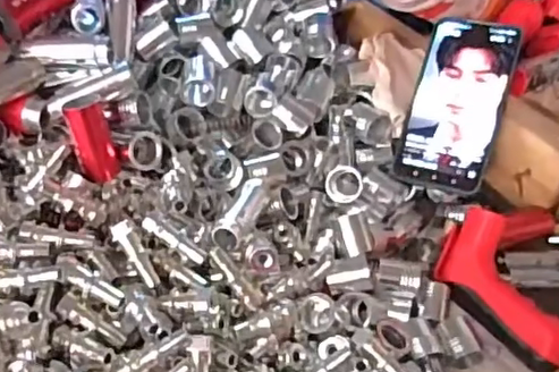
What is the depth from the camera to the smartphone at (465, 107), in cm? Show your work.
Edges: (483, 23), (433, 188)
Actual size across the line of sight ≈ 15.2 cm
Size in pixels = √((483 - 433)² + (188 - 23)²) = 172 px
Focal length ≈ 640 px
Depth = focal length × actual size / size in pixels = 640 × 15.2 / 172 = 56.6 cm
